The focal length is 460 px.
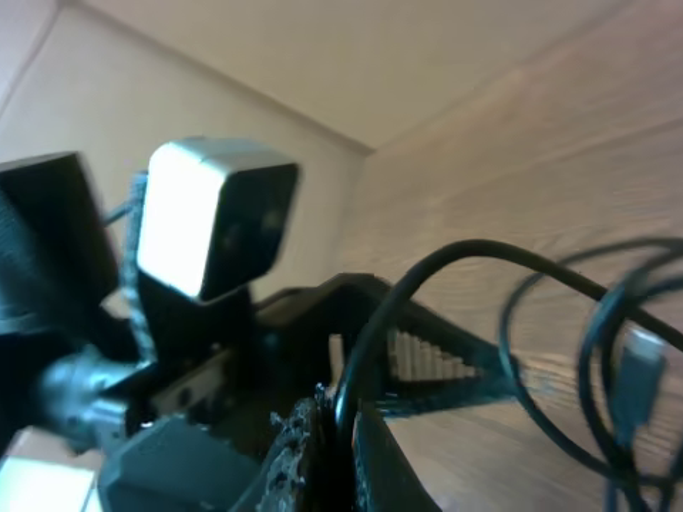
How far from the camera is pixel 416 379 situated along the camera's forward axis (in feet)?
0.647

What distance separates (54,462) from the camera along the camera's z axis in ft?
2.609

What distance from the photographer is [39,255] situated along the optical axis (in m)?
0.166

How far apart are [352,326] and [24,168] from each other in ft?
0.452

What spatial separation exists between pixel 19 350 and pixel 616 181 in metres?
0.454

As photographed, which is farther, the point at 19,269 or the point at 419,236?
the point at 419,236

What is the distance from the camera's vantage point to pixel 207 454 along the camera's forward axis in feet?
0.343

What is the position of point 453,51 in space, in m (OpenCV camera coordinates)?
(0.154, -0.280, 0.627)

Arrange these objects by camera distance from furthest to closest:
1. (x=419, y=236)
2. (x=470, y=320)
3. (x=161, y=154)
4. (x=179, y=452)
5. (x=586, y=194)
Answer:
(x=419, y=236) > (x=470, y=320) > (x=586, y=194) > (x=161, y=154) > (x=179, y=452)

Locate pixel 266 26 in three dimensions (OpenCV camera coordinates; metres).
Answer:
(-0.114, -0.352, 0.703)

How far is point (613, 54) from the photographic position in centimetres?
46.1

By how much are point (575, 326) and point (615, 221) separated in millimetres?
98

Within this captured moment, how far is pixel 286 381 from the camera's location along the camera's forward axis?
17.1 cm

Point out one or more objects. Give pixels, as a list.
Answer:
- cables (636, 361)

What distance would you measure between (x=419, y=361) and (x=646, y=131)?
34.7 centimetres

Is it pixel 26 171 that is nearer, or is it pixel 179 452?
pixel 179 452

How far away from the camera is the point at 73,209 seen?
0.577 feet

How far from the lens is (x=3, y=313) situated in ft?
0.567
